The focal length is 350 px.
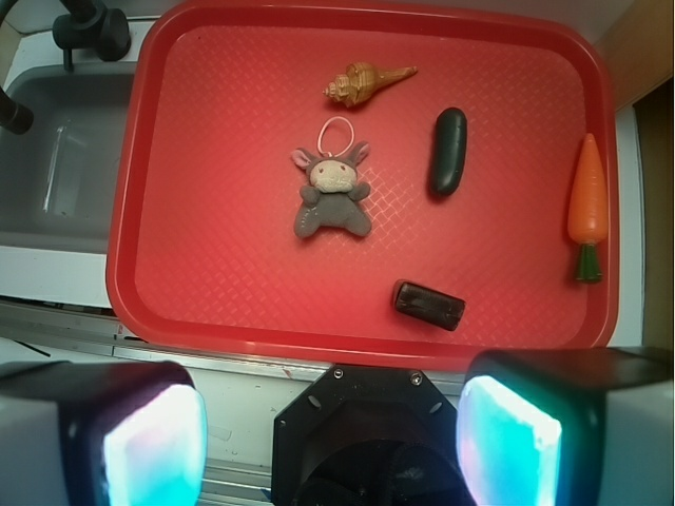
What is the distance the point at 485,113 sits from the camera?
0.290 meters

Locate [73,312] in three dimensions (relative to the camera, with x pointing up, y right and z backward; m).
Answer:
(-0.049, -0.223, -0.301)

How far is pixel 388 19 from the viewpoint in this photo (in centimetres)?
29.3

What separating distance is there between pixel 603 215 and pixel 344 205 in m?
0.201

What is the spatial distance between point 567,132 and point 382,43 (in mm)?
180

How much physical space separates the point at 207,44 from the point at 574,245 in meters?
0.370

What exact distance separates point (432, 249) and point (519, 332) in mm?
98

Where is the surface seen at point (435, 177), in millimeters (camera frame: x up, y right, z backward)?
(64, 90, -272)

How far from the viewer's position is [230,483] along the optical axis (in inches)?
11.37

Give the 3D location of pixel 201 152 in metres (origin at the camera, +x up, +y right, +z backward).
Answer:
(0.093, -0.104, -0.302)

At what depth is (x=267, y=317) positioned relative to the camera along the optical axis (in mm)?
293

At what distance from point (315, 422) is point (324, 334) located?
0.224ft

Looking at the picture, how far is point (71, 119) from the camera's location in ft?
1.040

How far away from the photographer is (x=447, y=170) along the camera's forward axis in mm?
267

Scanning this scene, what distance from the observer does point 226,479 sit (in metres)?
0.290

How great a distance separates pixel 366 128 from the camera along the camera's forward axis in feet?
0.969

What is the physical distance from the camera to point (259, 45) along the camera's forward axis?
308 millimetres

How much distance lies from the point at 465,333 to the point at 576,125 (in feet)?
0.676
